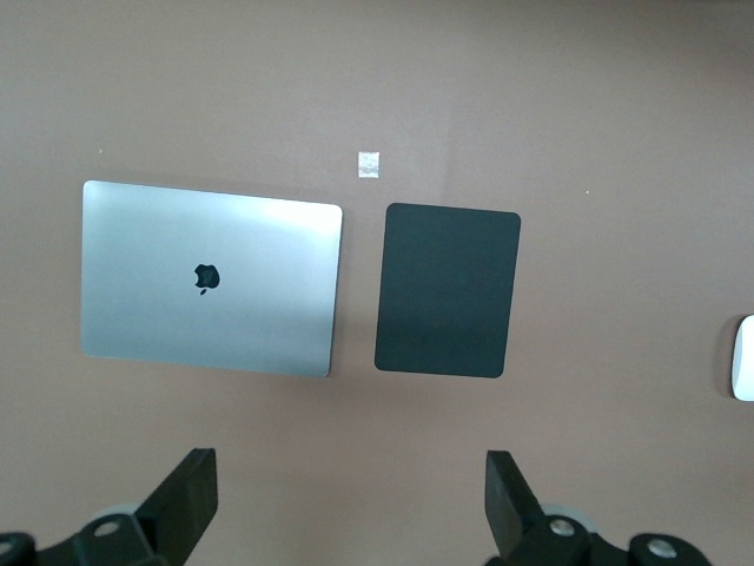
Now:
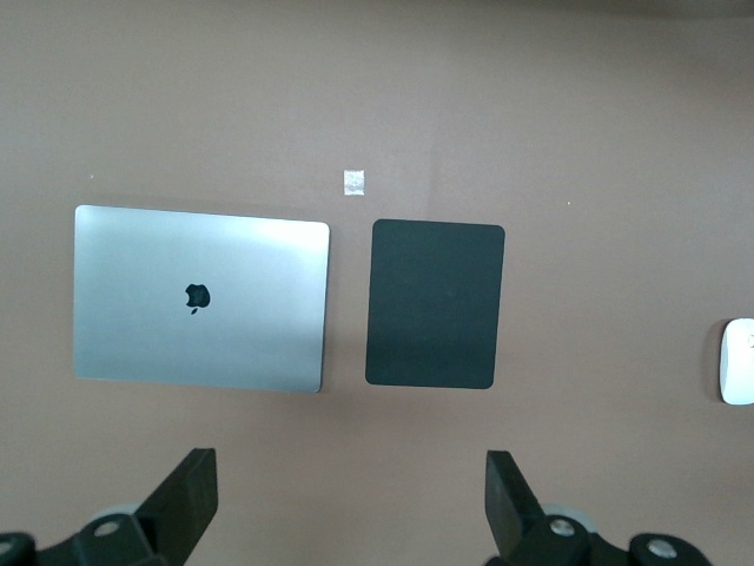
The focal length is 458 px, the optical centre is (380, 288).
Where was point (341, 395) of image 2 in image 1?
[349, 380]
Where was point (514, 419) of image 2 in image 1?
[522, 408]
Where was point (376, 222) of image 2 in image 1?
[390, 205]
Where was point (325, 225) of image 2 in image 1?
[338, 208]
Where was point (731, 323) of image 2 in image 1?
[746, 319]
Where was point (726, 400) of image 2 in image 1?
[737, 396]
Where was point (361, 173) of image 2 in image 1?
[376, 156]
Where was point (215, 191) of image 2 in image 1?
[226, 170]
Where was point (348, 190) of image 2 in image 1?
[362, 172]
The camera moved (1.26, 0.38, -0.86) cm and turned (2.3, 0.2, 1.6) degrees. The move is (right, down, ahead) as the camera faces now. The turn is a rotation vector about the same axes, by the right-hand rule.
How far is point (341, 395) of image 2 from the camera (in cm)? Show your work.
Match in image 1: (349, 380)
Lens distortion: small
With the camera's turn undone = (349, 380) rotated by (-2.3, -0.2, -1.6) degrees = (350, 400)
Shift in x = 350 − 341 = 9 px, too small to triangulate
Estimated depth ≈ 58.1 cm
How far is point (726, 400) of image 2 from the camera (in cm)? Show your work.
Match in image 1: (737, 396)
Lens distortion: small
With the camera's turn undone = (737, 396) rotated by (-2.3, -0.2, -1.6) degrees = (741, 405)
Shift in x = 741 − 726 = 15 px
Pixels from centre = 741 − 380 = 361 px
Depth = (focal length × move right − pixels from centre × move ahead) / shift = (458 × 1.26 − 361 × (-0.86)) / 15 = (577.08 − (-310.46)) / 15 = 887.54 / 15 = 59.2 cm
